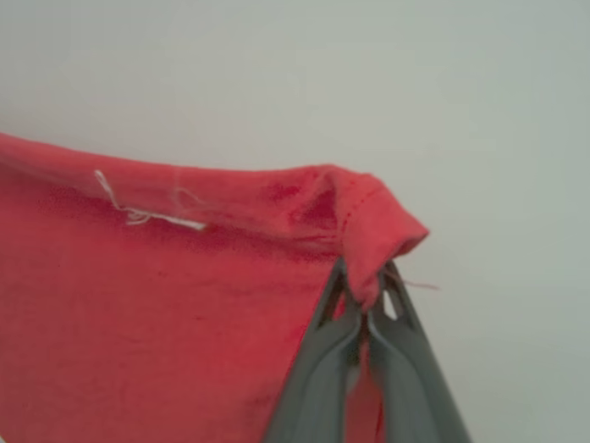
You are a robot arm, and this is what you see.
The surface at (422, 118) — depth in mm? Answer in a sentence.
The surface at (422, 118) has a depth from the camera of 223 millimetres.

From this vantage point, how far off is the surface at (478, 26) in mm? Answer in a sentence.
The distance between the lens and the surface at (478, 26) is 208 millimetres.

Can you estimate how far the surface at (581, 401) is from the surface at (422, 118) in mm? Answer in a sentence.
The straight-line distance between the surface at (422, 118) and the surface at (581, 401) is 216 millimetres.

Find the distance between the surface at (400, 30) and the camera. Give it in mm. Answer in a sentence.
The image puts the surface at (400, 30) at a depth of 216 millimetres.

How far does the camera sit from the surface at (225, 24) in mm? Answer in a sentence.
Looking through the camera, the surface at (225, 24) is about 237 millimetres away.

